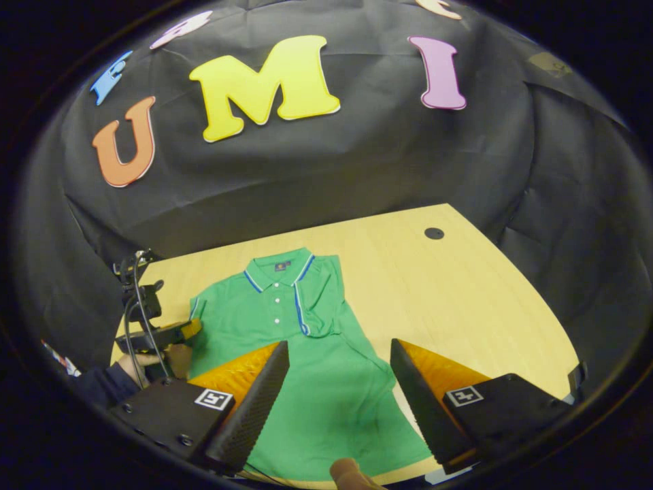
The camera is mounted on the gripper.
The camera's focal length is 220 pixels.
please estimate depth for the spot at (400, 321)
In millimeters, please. Close to 354 mm.
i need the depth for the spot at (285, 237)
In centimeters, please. 64.0 cm from the camera.
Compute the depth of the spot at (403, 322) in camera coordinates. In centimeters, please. Somewhere near 35.2 cm.
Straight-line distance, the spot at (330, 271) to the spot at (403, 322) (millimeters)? Best guess: 205 mm.
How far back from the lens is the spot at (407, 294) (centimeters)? Roughly 40.4 cm.
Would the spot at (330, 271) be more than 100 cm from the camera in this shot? nope
